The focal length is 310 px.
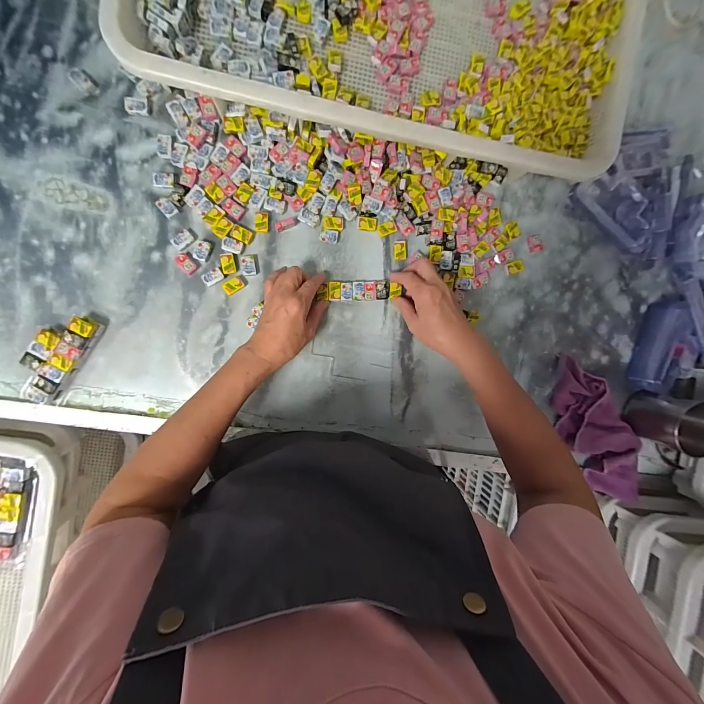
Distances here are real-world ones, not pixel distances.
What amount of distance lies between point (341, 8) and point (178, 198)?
310 millimetres

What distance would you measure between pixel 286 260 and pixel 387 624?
0.400 meters

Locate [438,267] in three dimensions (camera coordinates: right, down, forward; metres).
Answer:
(0.128, -0.125, 0.452)

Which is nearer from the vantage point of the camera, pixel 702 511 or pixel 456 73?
pixel 456 73

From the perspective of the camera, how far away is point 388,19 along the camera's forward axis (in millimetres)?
396

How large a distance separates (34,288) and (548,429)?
0.662 m

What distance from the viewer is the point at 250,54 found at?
378 mm

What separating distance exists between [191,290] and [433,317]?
325 mm

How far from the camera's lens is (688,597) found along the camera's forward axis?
0.376 m

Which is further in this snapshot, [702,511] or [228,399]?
[702,511]

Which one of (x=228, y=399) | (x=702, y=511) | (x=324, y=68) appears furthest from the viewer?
(x=702, y=511)

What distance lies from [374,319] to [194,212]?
0.284m

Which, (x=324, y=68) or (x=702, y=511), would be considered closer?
(x=324, y=68)

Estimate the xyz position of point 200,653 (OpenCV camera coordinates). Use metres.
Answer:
(-0.087, 0.173, 0.176)

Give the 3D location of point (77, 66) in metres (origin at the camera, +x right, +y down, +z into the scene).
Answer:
(-0.344, -0.358, 0.382)

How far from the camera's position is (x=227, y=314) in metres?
0.425

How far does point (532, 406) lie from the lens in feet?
1.172

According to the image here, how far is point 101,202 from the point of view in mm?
401

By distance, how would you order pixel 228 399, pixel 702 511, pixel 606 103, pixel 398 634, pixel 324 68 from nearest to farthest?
pixel 398 634 < pixel 228 399 < pixel 324 68 < pixel 606 103 < pixel 702 511

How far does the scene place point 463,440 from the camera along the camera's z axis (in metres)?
0.475

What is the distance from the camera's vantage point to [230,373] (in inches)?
14.02

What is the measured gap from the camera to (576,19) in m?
0.411

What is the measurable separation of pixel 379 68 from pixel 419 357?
39.0 cm
